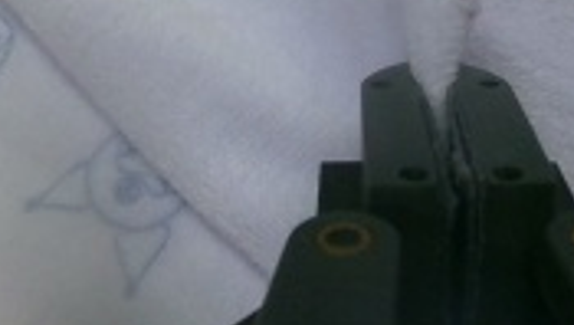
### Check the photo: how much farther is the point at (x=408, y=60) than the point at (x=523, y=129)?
That's about 2.4cm.

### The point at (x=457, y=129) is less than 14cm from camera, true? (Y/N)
Y

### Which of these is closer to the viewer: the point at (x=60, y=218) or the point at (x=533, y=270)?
The point at (x=533, y=270) is closer to the camera.

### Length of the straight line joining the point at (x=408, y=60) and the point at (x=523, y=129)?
Looks like 2.8cm.

